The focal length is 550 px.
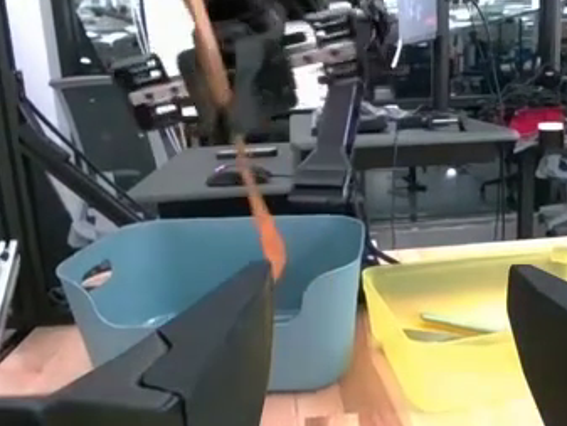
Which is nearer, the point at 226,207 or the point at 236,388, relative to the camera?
the point at 236,388

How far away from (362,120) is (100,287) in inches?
28.20

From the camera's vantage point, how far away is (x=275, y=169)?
1151 millimetres

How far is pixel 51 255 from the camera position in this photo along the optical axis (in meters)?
0.68

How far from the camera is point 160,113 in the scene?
16.43 inches

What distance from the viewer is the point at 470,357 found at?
43.3cm

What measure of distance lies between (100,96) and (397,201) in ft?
8.15

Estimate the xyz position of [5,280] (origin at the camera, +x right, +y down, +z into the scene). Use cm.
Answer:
(-30.0, 7.3, 64.2)

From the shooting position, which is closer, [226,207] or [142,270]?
[142,270]

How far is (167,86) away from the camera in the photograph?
0.41 m

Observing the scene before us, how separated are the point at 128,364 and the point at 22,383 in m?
0.57

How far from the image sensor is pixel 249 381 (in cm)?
8.8

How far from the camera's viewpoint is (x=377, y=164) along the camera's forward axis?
106.2 cm

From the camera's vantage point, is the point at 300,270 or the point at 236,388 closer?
the point at 236,388

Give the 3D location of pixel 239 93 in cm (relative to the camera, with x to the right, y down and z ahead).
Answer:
(-2.7, -7.7, 35.5)

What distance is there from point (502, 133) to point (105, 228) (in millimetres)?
774

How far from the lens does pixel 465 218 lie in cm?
367.6
